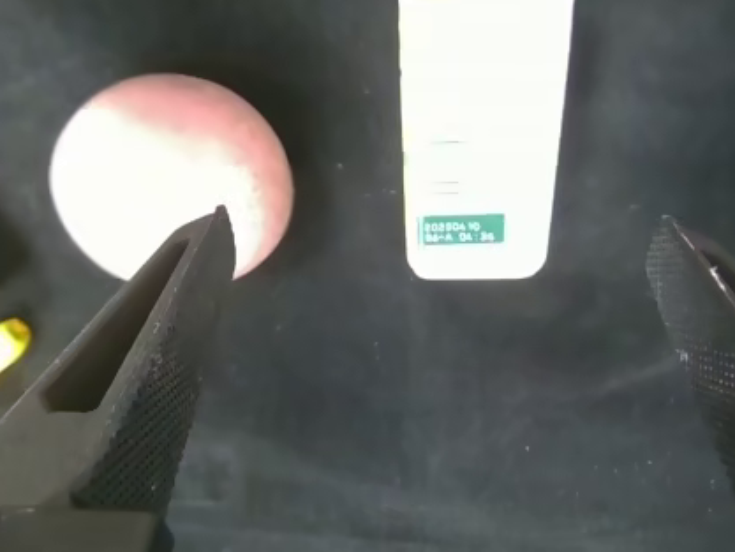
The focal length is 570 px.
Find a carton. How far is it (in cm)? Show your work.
Position in the image: (483, 99)
Edges: (402, 126), (561, 126)
Apparent size = 561 - 402 = 159 px
Real size ~ 4.0 cm
Distance = focal length * real size / apparent size = 570 * 4.0 / 159 = 14.3 cm
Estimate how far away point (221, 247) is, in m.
0.12
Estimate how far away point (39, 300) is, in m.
0.23
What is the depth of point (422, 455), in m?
0.26
